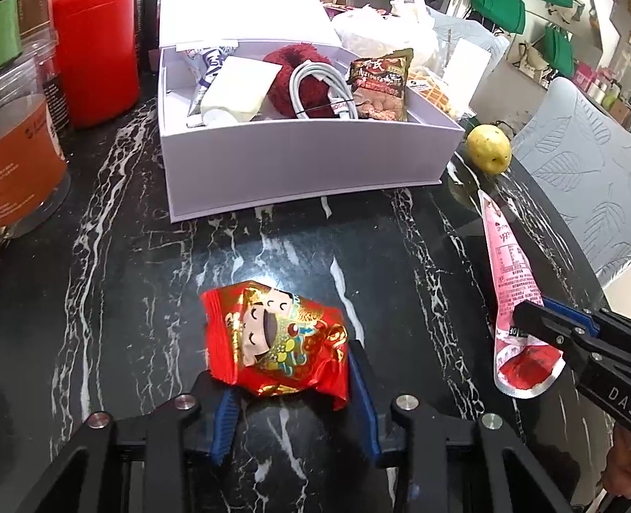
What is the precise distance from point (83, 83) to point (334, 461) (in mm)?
337

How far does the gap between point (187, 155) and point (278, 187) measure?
0.06 metres

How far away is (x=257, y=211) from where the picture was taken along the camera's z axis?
179 millimetres

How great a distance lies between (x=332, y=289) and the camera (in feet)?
0.51

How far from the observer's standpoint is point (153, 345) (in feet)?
0.38

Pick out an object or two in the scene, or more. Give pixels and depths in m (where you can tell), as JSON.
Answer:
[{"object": "black marble table", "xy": [141, 329], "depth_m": 0.119}, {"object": "red snack packet", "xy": [275, 339], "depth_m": 0.102}, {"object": "pink pouch", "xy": [508, 262], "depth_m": 0.169}, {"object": "red canister", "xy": [95, 46]}]

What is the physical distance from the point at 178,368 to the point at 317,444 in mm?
69

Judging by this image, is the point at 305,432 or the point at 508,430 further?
the point at 305,432

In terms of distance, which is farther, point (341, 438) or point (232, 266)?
point (232, 266)

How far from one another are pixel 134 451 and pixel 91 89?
0.29 metres

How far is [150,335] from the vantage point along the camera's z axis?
0.389ft

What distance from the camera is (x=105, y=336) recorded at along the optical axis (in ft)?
0.37

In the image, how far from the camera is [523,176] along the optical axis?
337 millimetres

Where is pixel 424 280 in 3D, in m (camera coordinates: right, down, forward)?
(0.067, 0.014, 0.173)

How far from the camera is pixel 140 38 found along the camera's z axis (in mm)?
250

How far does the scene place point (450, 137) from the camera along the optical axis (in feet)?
0.66

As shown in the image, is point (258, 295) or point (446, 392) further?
point (446, 392)

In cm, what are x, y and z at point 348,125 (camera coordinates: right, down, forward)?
(2.0, -7.7, 16.0)
